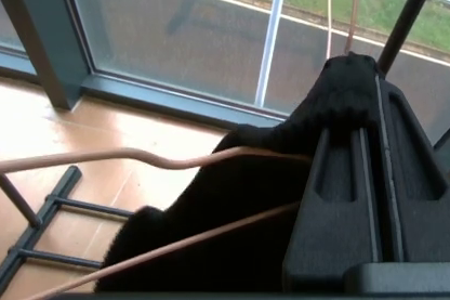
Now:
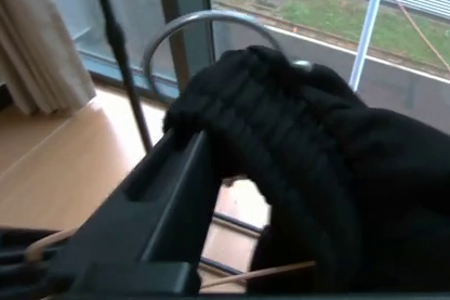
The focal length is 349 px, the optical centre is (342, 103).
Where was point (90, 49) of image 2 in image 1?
out of view
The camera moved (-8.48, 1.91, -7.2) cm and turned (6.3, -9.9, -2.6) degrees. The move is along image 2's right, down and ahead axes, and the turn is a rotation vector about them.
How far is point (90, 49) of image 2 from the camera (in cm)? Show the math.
In image 1: out of view, so can't triangulate
Estimated depth ≈ 138.4 cm
